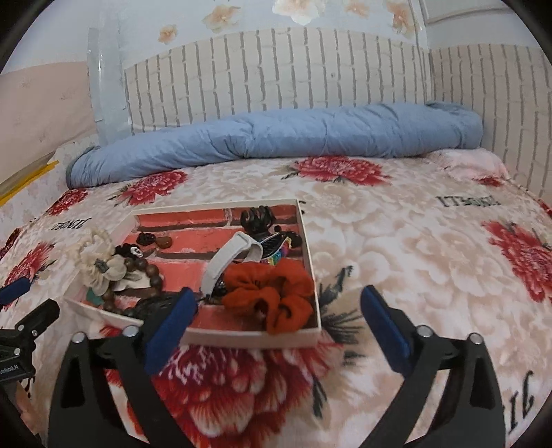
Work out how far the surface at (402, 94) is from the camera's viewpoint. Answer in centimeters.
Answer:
About 87.6 centimeters.
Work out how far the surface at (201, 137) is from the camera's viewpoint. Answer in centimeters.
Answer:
About 65.6 centimeters.
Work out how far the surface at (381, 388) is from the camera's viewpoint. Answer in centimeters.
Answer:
About 12.3 centimeters.
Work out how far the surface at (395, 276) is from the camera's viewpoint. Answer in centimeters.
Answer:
About 22.3 centimeters.
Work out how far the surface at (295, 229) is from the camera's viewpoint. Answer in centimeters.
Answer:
About 32.7 centimeters.
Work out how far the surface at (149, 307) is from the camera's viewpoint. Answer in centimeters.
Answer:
About 18.0 centimeters.
